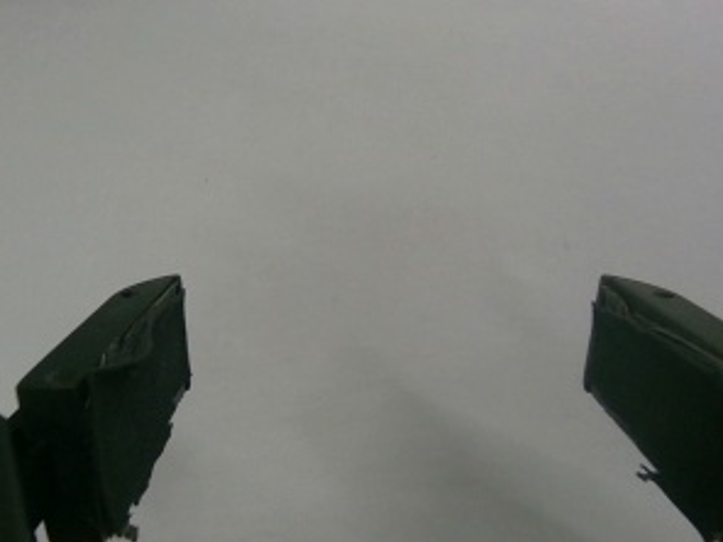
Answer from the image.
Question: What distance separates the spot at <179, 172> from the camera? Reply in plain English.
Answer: The spot at <179, 172> appears at a camera distance of 0.174 m.

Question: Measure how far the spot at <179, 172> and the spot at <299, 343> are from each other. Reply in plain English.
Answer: The 3D distance between the spot at <179, 172> and the spot at <299, 343> comes to 0.075 m.

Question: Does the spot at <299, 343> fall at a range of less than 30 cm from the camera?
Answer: Yes

